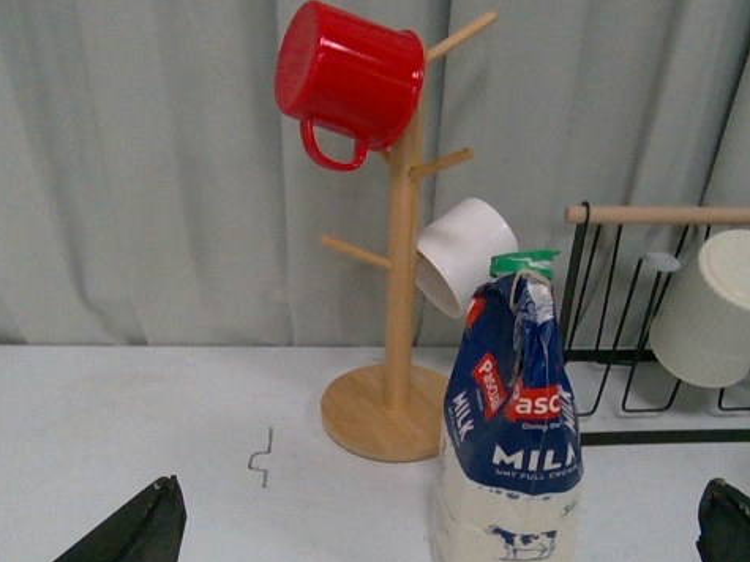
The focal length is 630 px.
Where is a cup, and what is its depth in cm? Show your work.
Location: (349, 73)
Edge pixels: (276, 69), (413, 113)
Apparent span = √((413 − 276)² + (113 − 69)²) = 144 px
Actual span ≈ 8.9 cm
Distance from the camera = focal length × actual span ÷ apparent span = 630 × 8.9 ÷ 144 = 38.9 cm
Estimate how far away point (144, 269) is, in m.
0.562
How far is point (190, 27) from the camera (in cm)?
45.3
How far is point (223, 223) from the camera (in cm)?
54.2
